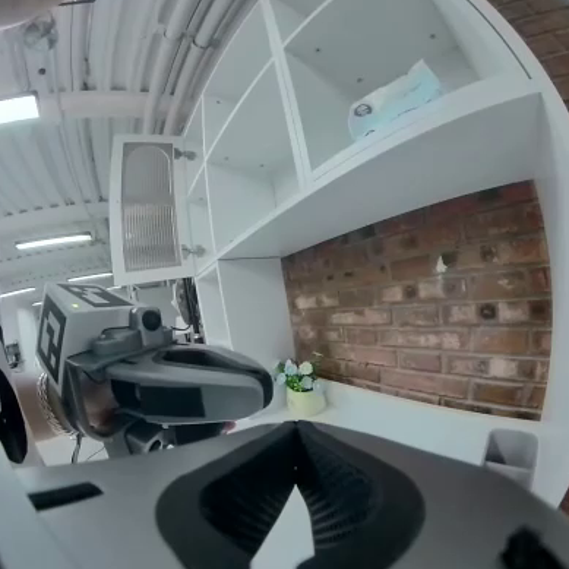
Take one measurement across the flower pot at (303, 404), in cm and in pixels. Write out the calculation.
Physical span ≈ 11.8 cm
Edge pixels: (287, 403), (325, 403)
Span in the image = 325 - 287 = 38 px
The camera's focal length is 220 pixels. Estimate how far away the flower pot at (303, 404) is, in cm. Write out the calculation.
Depth = focal length × physical span / span in the image = 220 × 11.8 / 38 = 68.3 cm
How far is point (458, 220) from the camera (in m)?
0.38
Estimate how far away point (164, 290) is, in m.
2.56
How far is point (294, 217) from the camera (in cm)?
38.2
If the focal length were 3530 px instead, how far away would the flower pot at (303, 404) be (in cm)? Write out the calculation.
Depth = focal length × physical span / span in the image = 3530 × 11.8 / 38 = 1096.2 cm
